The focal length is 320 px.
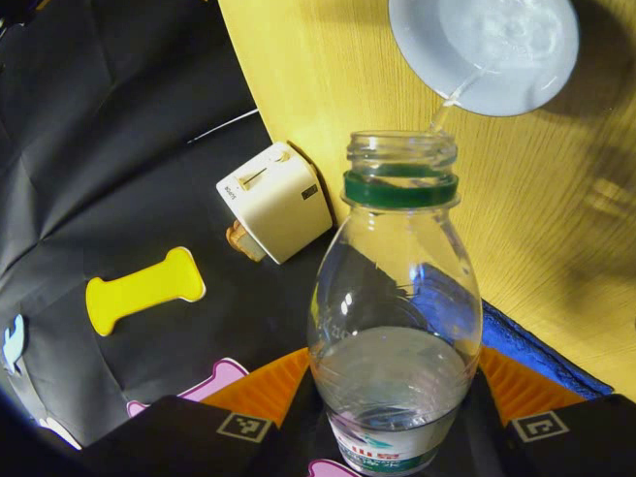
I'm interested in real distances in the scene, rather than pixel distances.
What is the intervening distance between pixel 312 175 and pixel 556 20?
474 mm

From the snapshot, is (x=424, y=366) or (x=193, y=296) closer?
(x=424, y=366)

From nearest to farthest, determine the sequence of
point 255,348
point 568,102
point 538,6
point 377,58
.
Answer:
1. point 538,6
2. point 568,102
3. point 377,58
4. point 255,348

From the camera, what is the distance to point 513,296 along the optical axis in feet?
0.94

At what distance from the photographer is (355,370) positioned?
3.46 inches

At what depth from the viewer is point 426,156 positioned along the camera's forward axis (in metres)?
0.08

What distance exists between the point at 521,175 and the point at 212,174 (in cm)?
85.2

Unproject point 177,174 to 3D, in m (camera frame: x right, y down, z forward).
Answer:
(-0.458, -0.207, 0.911)

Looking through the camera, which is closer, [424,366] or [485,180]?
[424,366]

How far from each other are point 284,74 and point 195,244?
48.5 centimetres

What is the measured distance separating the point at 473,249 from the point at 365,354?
0.25m

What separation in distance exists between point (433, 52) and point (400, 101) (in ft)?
0.42

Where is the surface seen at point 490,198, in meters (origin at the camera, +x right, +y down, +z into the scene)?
(0.131, -0.034, 0.213)

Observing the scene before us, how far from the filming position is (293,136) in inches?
20.68

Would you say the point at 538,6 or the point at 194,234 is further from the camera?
the point at 194,234

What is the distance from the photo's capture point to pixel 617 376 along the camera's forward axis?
0.20 m

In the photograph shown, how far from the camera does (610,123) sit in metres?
0.08

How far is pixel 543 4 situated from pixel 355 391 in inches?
5.95

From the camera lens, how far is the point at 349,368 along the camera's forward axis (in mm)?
89

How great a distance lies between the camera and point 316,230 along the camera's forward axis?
2.044 feet

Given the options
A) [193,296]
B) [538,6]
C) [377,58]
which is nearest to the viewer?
[538,6]

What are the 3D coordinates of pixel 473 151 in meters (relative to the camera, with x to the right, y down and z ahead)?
(0.106, -0.068, 0.191)

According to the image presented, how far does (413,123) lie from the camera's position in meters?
0.23
